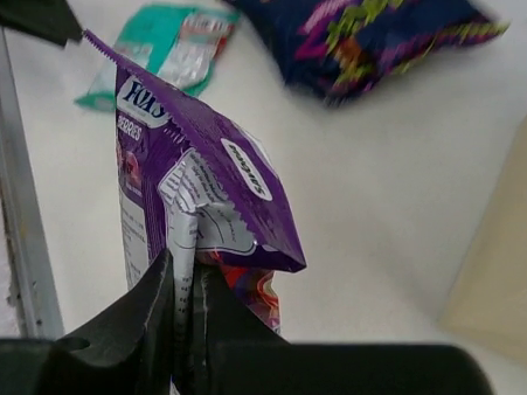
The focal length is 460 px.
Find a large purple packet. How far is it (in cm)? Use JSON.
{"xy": [201, 191], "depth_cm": 13.2}
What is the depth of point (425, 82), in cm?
44.1
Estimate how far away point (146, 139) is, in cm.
15.3
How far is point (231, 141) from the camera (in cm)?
15.1
